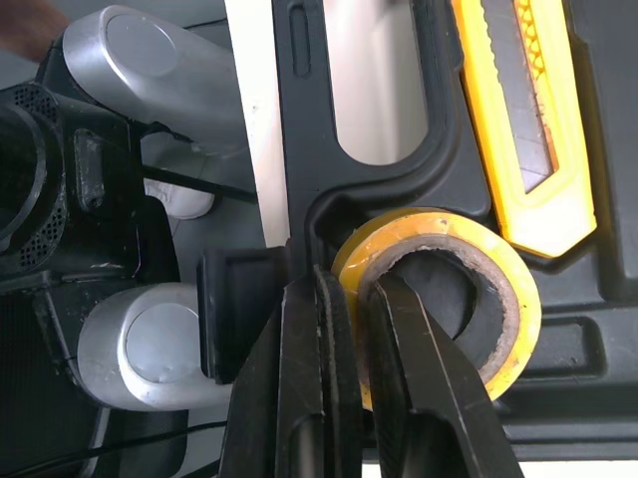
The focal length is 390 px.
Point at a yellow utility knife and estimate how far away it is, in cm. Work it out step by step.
Location: (519, 82)
Edge pixels: (475, 133), (579, 116)
Size in the image = sqrt((579 - 475)**2 + (133 - 116)**2) = 105 px
True size ~ 2.8 cm
Depth = focal length * true size / size in the image = 390 * 2.8 / 105 = 10.4 cm
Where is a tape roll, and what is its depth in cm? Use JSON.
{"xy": [404, 231], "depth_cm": 9.0}
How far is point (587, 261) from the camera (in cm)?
10.6
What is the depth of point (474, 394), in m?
0.061
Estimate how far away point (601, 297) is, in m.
0.104
